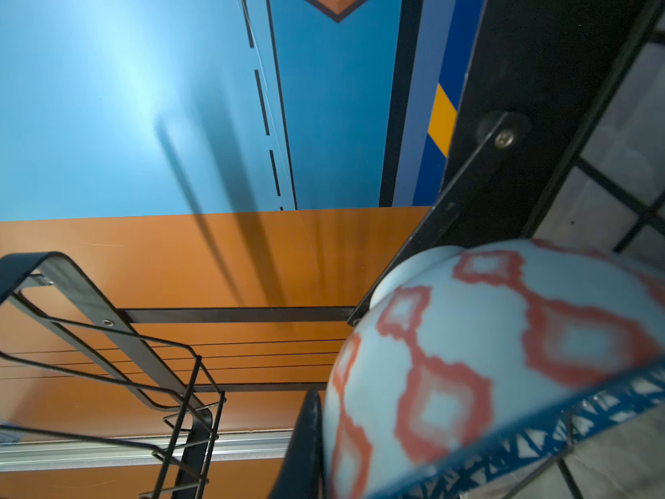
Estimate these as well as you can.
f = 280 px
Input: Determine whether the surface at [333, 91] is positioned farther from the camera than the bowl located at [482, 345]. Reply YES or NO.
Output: YES
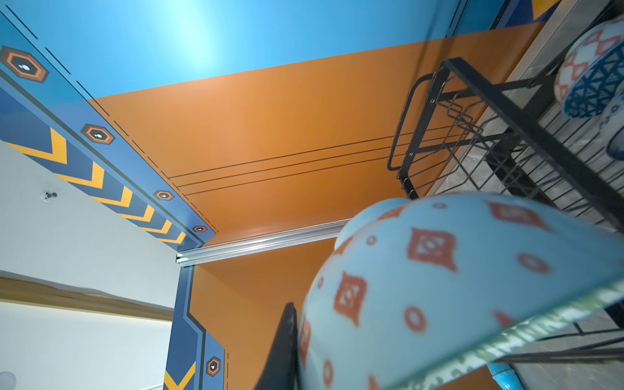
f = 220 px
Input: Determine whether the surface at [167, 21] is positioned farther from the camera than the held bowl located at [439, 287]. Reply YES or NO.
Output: YES
